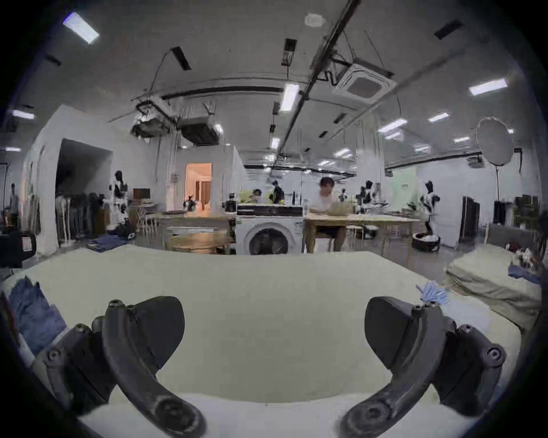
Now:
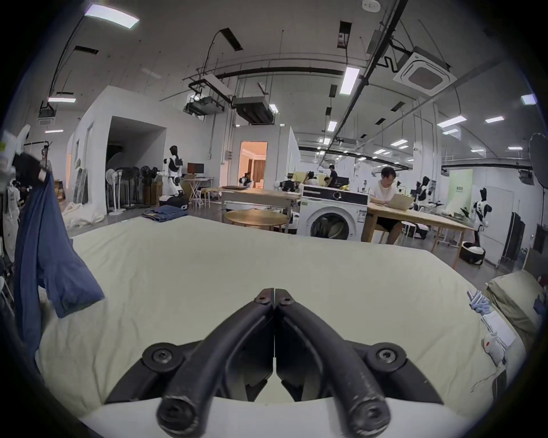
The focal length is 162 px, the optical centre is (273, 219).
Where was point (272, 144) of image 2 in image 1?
[217, 164]
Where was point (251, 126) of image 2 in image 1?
[196, 148]
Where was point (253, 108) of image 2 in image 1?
[196, 130]
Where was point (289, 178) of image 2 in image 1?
[231, 198]
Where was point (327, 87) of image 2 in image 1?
[270, 105]
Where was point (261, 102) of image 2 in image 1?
[204, 123]
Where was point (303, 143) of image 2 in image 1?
[249, 161]
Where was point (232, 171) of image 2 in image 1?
[178, 195]
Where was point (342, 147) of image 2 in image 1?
[288, 162]
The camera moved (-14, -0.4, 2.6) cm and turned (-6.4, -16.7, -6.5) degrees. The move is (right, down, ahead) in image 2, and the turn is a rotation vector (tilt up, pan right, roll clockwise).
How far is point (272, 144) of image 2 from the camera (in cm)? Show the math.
In image 1: (217, 164)
Lens distortion: small
With the camera's turn undone = (217, 164) rotated by (6.4, 16.7, 6.5) degrees = (272, 143)
Shift in y = 143 - 144 = -1 px, too small to triangulate
Depth by eye ≈ 594.5 cm
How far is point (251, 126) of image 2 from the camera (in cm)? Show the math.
In image 1: (196, 148)
Lens distortion: too large to triangulate
Depth by eye ≈ 587.4 cm
